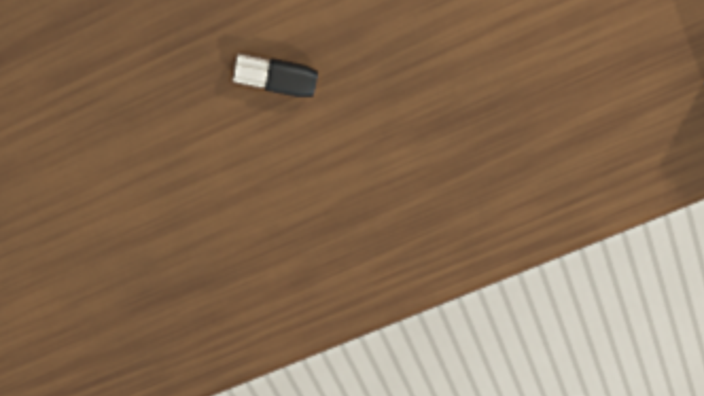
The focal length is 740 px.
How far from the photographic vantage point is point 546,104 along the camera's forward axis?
14.79 inches

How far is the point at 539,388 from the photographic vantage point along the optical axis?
1620 mm

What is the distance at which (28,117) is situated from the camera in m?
0.355

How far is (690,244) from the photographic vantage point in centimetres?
151.2

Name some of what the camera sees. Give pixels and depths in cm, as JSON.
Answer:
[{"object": "plug", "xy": [276, 75], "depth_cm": 34.5}]

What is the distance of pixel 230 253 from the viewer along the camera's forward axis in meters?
0.392

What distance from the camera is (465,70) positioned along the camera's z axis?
0.365m

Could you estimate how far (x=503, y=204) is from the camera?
15.55 inches

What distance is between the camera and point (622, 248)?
4.928 feet
